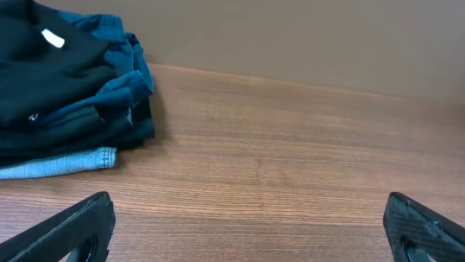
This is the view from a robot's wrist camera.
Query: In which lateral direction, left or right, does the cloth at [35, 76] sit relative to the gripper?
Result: Left
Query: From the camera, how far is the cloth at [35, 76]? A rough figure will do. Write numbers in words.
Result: Two hundred ninety-two millimetres
